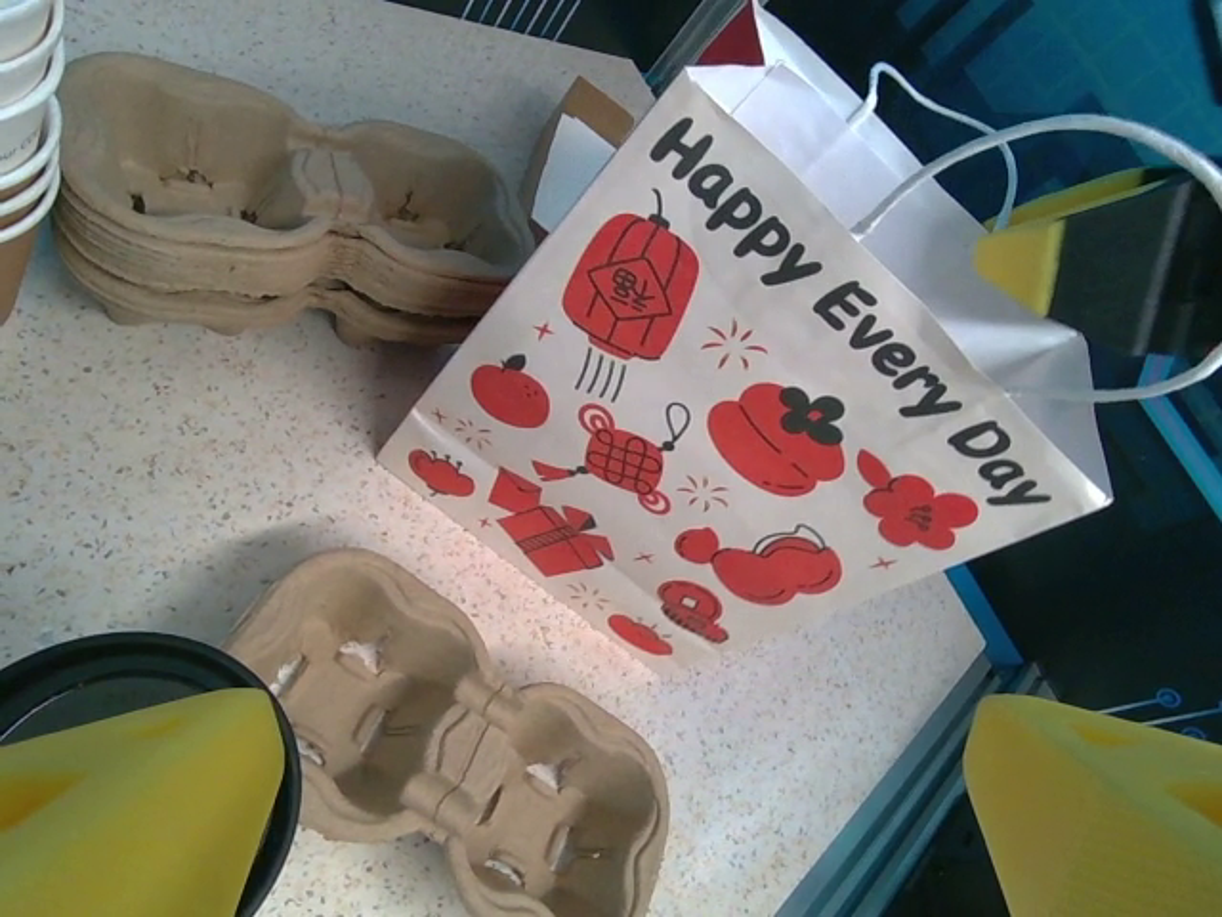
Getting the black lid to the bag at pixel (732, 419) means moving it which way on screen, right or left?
right
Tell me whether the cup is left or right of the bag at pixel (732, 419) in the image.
left
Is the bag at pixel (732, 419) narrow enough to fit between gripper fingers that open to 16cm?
no
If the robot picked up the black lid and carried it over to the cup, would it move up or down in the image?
up
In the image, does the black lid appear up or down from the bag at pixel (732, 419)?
down
